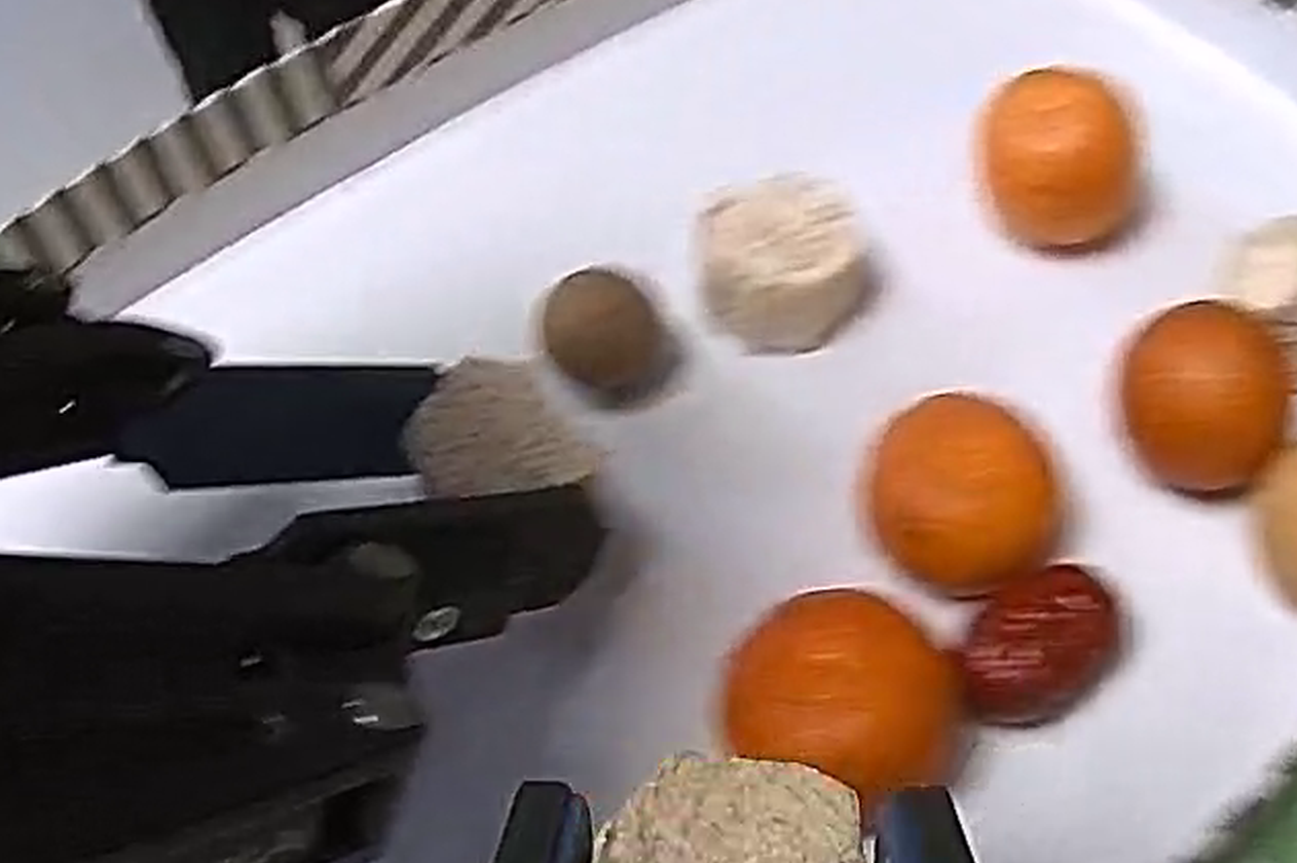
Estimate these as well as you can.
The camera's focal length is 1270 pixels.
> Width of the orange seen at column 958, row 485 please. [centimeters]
2.9 centimeters
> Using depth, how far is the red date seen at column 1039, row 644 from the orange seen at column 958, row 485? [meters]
0.026 meters
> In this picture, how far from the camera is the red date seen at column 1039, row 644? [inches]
6.8 inches
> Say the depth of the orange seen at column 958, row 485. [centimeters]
18.1 centimeters
